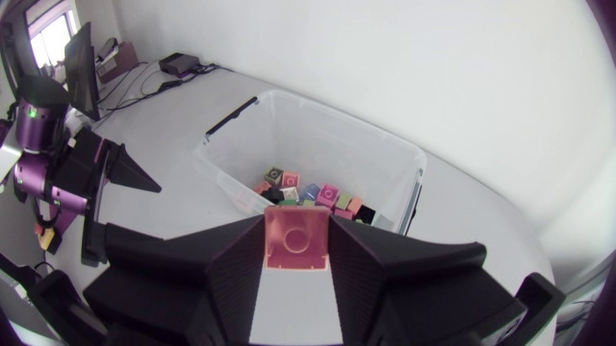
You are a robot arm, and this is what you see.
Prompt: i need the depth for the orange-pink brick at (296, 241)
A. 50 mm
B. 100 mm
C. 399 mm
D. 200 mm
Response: B.

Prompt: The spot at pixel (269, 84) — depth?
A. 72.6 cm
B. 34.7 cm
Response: A.

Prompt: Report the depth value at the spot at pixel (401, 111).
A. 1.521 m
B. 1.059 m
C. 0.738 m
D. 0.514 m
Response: D.

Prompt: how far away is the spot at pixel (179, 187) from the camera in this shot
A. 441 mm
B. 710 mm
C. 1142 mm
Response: A.

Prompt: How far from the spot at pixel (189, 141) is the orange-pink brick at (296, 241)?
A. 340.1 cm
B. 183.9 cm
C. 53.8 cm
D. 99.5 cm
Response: C.

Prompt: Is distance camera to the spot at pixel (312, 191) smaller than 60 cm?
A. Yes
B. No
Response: A.

